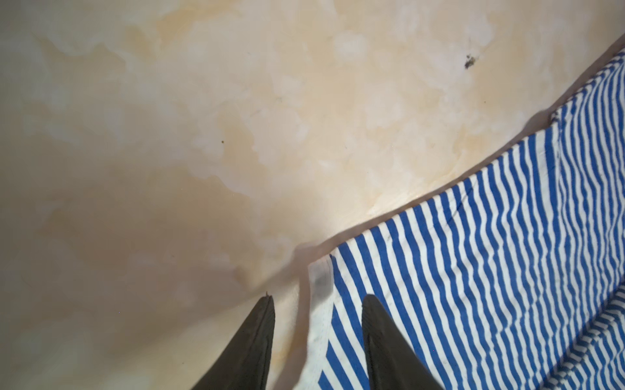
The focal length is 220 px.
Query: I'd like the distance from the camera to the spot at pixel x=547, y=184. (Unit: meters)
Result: 0.158 m.
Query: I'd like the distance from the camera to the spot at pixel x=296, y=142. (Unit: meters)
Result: 0.105 m.
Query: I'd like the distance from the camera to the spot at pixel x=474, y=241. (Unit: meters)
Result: 0.145 m.
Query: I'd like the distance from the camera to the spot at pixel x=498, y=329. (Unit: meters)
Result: 0.160 m.
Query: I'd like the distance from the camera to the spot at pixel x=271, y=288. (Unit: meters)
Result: 0.110 m.
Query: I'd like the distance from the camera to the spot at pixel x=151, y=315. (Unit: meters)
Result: 0.095 m.
